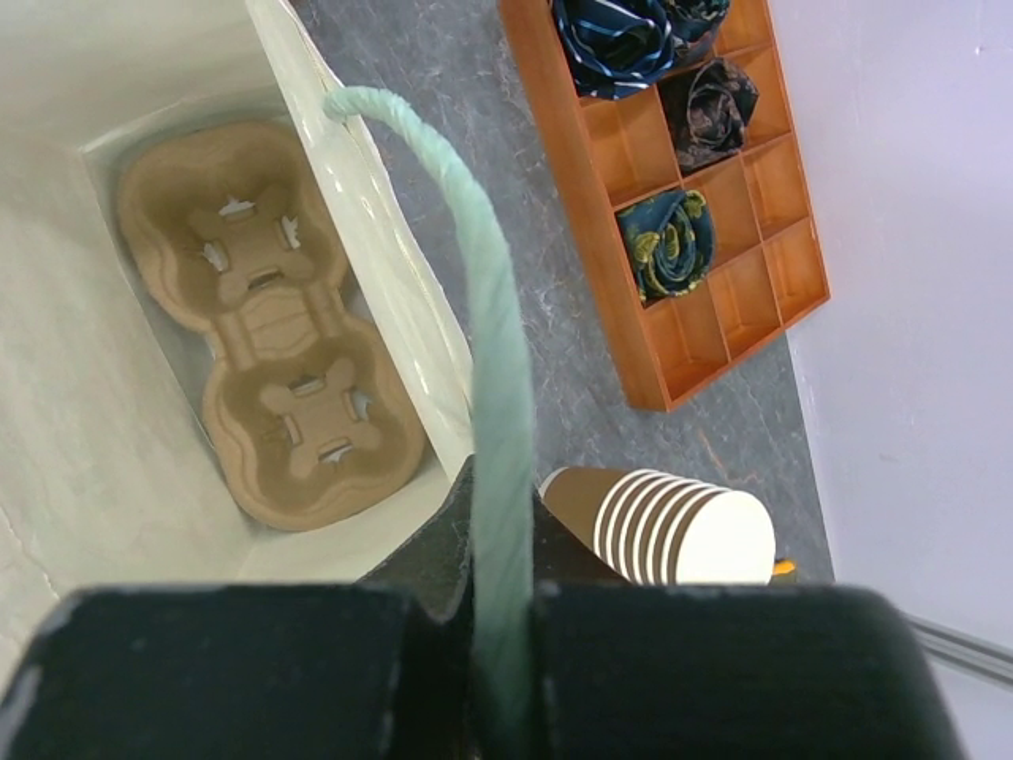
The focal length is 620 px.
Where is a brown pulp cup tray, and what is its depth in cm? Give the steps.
Location: (247, 276)
Edges: (190, 134), (350, 516)
Span in pixels = sqrt((350 - 190)^2 + (516 - 134)^2) = 414 px
True span: about 20.3 cm
Distance from the camera = focal length * true span / span in pixels = 620 * 20.3 / 414 = 30.4 cm
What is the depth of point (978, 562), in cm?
62.6
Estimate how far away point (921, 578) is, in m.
0.683
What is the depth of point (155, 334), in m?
0.318
